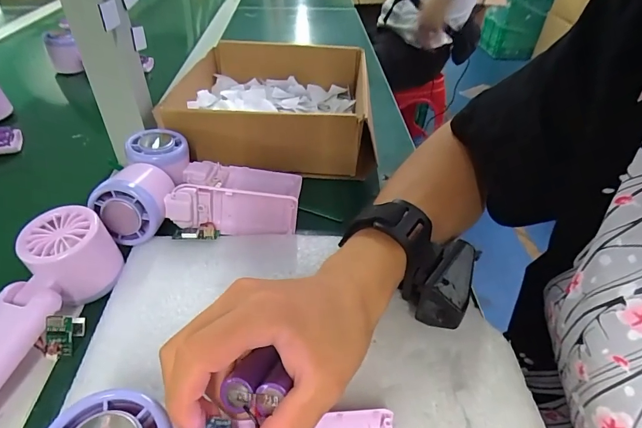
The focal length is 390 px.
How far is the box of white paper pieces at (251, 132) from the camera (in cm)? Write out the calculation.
Opposite edges: (153, 108), (369, 119)
Actual size ≈ 26.5 cm
Size in pixels = √((369 − 153)² + (119 − 108)²) = 216 px
Depth = focal length × actual size / size in pixels = 390 × 26.5 / 216 = 47.8 cm
